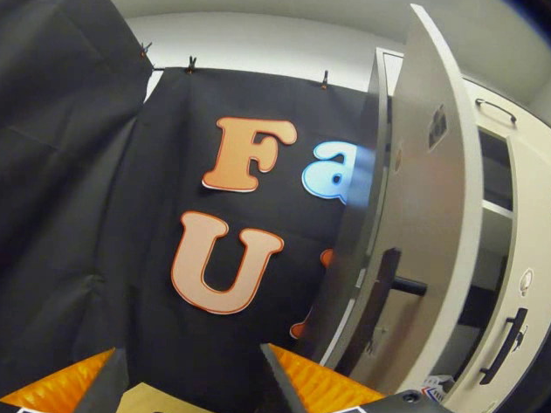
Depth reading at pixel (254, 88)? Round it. I'd estimate 0.97 metres.
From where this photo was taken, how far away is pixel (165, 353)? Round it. Around 0.76 metres.
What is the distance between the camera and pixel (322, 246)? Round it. 0.81 metres from the camera.
